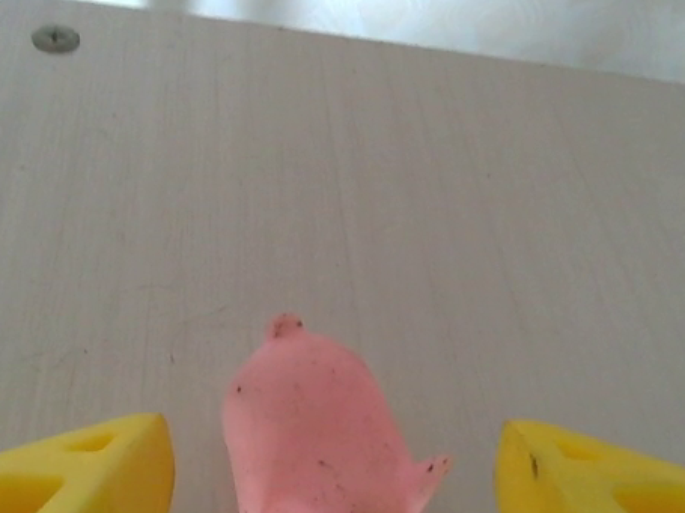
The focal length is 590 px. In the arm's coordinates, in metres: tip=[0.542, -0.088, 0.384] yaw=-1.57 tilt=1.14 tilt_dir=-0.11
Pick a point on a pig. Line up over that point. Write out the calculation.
Pig: at (327, 501)
Going straight down, the gripper lands at: (336, 448)
Gap right in the image ≈ -0.002 m
Gap up in the image ≈ -0.009 m
Image right, in the arm's axes = (cos(yaw), sin(yaw)) = (cos(-1.57), sin(-1.57)) = (0.001, -1.000)
Image up, in the arm's axes = (-sin(yaw), cos(yaw)) = (1.000, 0.001)
Move = gap right × image right + gap up × image up = -0.002 × (0.001, -1.000) + (-0.009) × (1.000, 0.001) = (-0.009, 0.002) m
Goal = tip + move = (0.542, -0.088) + (-0.009, 0.002) = (0.533, -0.086) m
Distance to move = √((-0.009)² + 0.002²) = 0.009 m
Lined up before the move (within 0.02 m)? 0.009 < 0.02, so yes
